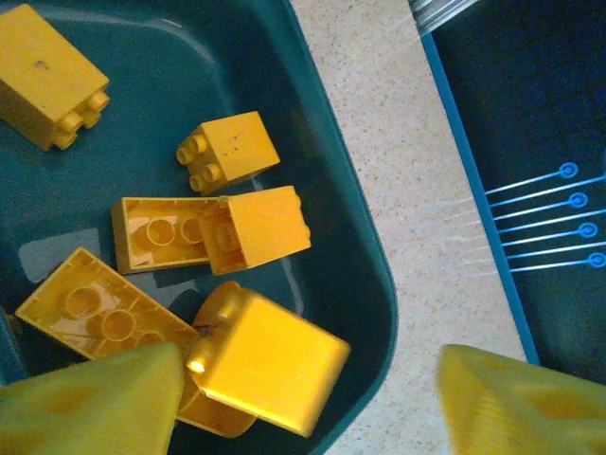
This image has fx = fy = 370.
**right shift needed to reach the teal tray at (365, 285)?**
Yes

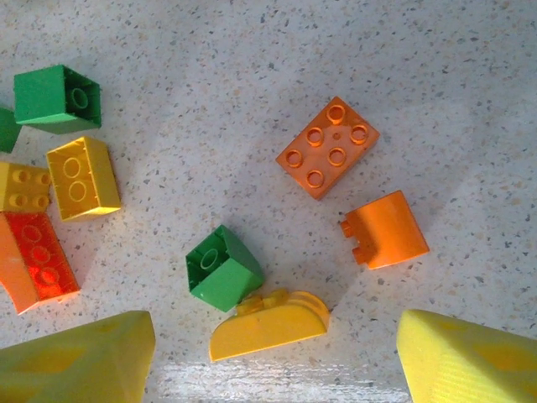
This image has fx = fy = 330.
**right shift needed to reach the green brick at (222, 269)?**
No

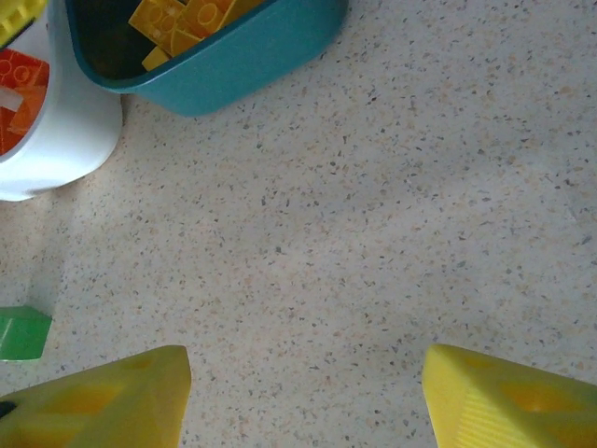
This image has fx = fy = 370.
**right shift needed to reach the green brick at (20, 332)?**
No

